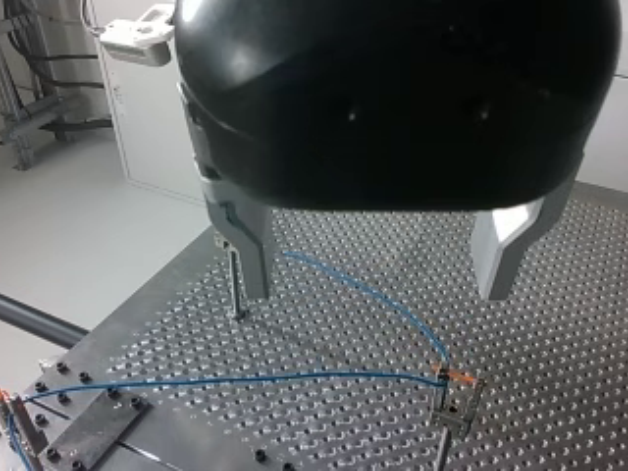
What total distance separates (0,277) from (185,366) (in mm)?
1432

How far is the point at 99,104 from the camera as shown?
241.7cm

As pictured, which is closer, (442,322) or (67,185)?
(442,322)

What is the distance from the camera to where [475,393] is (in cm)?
44.6

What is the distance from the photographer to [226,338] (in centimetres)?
68.2

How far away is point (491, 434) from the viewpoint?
1.901 ft

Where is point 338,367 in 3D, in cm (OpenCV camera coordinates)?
(2.7, 14.4, 64.7)

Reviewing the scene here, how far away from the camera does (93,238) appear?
1.989 metres

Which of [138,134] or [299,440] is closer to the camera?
[299,440]

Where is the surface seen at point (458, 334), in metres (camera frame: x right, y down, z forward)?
(0.168, 0.116, 0.689)

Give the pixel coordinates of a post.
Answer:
(452, 399)

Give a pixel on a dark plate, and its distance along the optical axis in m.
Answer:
(93, 432), 0.574 m

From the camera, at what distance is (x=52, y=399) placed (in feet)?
2.001

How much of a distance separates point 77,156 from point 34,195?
0.296 meters

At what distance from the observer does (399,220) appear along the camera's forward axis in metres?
0.876

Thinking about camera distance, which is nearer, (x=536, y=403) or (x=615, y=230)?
(x=536, y=403)

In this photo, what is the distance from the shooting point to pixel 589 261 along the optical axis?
2.641 ft

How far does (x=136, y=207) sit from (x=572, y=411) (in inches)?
70.80

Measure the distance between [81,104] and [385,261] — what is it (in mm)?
2016
